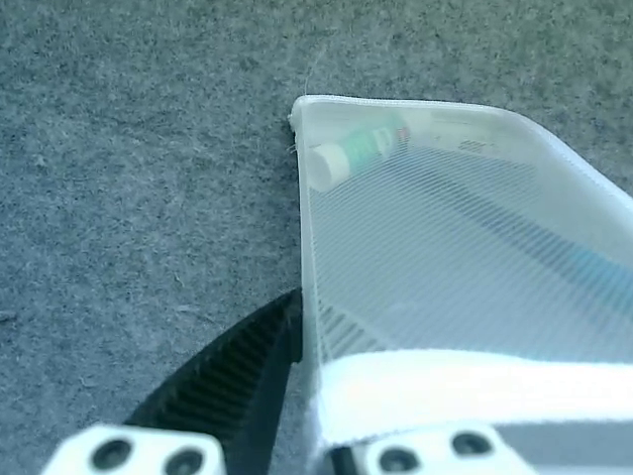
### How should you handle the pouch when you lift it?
Grip it firmly by its edge and lift slowly so the contents don't spill or snag.

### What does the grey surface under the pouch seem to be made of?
Felt-like fabric

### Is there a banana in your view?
No, there isn't.

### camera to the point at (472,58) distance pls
10.3 inches

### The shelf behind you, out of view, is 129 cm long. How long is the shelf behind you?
129 cm

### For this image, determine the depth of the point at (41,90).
10.3 inches

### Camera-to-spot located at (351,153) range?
9.6 inches

